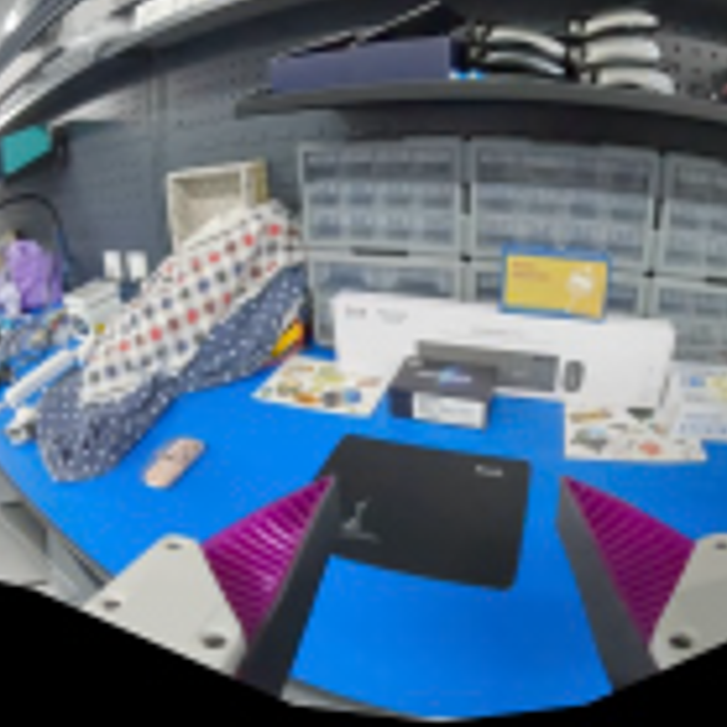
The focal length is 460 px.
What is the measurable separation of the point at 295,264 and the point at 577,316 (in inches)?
19.92

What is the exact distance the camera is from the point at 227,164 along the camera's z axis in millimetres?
974

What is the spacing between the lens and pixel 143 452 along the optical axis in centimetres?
64.4

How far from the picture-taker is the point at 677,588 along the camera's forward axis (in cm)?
7.4

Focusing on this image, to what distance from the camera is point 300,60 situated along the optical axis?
0.57 metres

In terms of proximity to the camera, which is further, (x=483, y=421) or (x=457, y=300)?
(x=457, y=300)

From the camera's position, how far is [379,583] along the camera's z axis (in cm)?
43.6

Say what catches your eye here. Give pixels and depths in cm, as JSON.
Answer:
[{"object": "blue table", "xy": [719, 509], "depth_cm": 41.4}, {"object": "small pale grey mouse", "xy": [175, 462], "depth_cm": 60.1}, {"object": "white box", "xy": [536, 358], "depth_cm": 65.3}]

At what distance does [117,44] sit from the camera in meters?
0.70

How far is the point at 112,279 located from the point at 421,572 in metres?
1.33

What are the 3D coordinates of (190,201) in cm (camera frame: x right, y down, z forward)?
(-44.4, -38.4, 103.4)

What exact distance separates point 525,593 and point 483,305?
0.43 m

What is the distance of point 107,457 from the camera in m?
0.59

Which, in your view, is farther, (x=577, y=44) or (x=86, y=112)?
(x=86, y=112)

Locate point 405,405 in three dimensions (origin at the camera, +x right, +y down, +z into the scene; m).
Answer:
(0.060, 0.062, 0.674)

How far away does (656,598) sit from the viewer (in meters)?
0.07

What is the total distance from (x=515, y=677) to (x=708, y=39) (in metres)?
0.94
